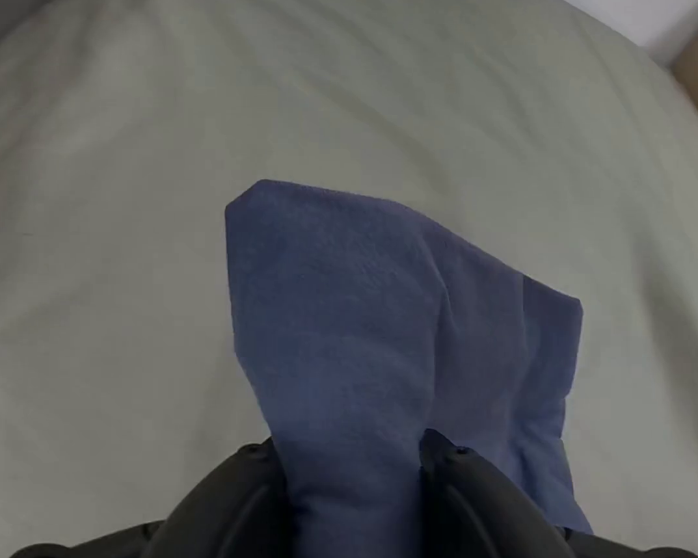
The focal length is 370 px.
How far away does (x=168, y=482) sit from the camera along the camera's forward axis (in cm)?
16.0

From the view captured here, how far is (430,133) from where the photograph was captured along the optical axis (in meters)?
0.299

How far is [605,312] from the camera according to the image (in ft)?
0.850

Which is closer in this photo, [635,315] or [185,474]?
[185,474]

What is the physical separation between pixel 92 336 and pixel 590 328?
345 millimetres

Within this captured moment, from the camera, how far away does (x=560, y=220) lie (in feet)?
0.949

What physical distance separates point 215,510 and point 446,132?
0.318 meters

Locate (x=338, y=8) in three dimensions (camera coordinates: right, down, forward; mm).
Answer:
(-15, -331, 375)

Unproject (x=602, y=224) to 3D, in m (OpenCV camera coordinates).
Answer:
(0.245, -0.053, 0.302)

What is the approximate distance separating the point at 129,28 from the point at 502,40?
488mm

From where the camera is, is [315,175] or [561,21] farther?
[561,21]

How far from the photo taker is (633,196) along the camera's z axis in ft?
1.112

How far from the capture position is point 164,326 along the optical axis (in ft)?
0.636

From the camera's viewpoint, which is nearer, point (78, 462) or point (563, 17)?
point (78, 462)

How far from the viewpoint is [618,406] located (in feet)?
0.740

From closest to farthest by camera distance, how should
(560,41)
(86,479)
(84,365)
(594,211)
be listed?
(86,479) → (84,365) → (594,211) → (560,41)

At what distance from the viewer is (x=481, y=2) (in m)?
0.494

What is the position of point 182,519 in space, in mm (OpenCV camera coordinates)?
(-36, 51, 63)

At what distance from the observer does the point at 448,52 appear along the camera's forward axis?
37.4 cm

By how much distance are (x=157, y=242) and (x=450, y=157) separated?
0.233 m

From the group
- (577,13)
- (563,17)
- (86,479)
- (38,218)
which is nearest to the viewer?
(86,479)

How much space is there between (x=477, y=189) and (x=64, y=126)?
35.2 centimetres

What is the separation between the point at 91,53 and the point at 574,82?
0.624 meters
